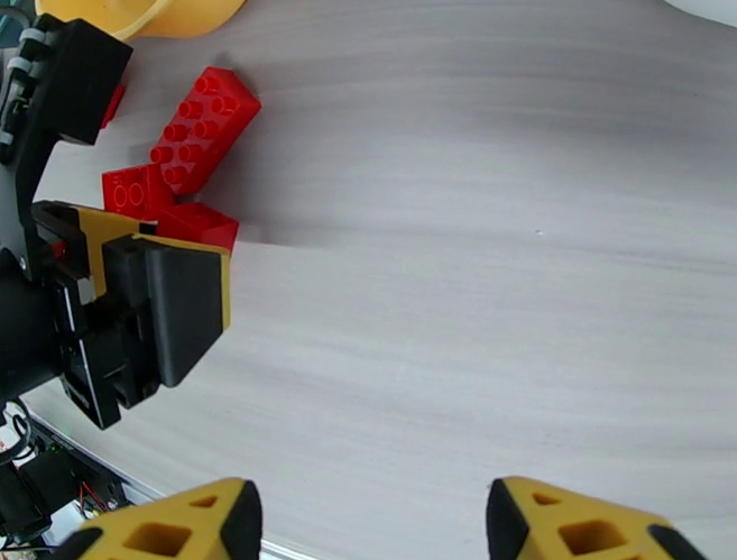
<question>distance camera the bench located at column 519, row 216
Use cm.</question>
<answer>around 19.0 centimetres</answer>
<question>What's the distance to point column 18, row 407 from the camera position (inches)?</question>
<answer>around 17.6 inches</answer>
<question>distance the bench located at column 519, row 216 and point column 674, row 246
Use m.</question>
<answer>around 0.070 metres</answer>
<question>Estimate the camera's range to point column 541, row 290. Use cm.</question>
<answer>around 19.4 centimetres</answer>
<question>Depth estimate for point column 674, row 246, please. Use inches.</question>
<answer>around 6.5 inches</answer>
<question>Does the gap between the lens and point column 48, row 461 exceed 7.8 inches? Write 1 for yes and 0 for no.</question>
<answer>1</answer>
